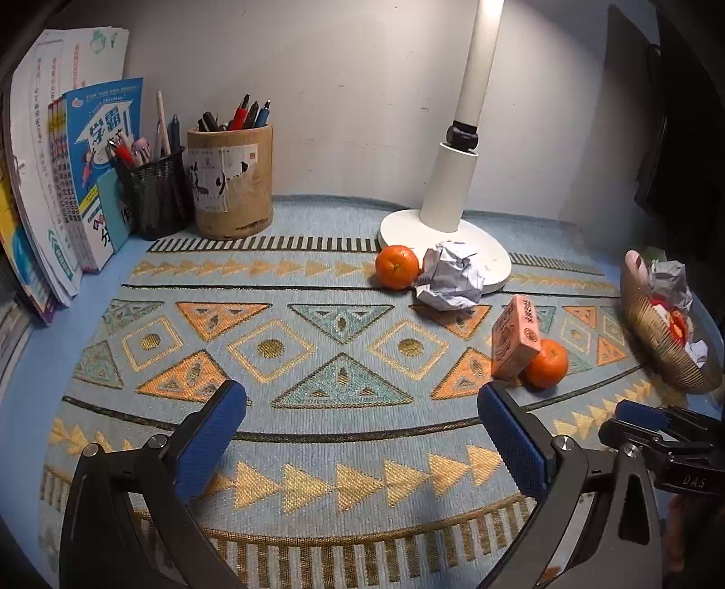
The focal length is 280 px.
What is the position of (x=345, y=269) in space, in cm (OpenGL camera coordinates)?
(-1.3, 3.1, -26.2)

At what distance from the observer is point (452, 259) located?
0.213 metres

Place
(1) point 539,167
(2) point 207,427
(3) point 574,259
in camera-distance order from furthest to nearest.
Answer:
(3) point 574,259
(1) point 539,167
(2) point 207,427

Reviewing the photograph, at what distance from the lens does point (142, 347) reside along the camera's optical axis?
0.163m

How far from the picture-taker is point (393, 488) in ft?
0.411

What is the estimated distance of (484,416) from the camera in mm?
99

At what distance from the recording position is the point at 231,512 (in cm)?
10.1

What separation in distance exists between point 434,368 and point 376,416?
0.058 meters

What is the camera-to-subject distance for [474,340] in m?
0.214

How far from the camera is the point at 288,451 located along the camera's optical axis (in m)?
0.135

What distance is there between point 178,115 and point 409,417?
41.2cm

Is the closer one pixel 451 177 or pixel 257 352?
pixel 257 352

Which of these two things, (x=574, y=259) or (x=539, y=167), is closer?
(x=539, y=167)

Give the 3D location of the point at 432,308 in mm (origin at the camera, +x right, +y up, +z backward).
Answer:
(63, -5, -237)

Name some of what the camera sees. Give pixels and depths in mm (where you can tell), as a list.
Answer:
- bamboo pen holder (231, 181): 237 mm
- blue tabletop (18, 385)
- crumpled paper ball (451, 277): 216 mm
- black mesh pen cup (157, 195)
- patterned woven mat (317, 408): 158 mm

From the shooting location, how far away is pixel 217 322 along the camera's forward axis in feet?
0.638

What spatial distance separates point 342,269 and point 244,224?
0.397 feet

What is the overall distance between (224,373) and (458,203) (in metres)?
0.290
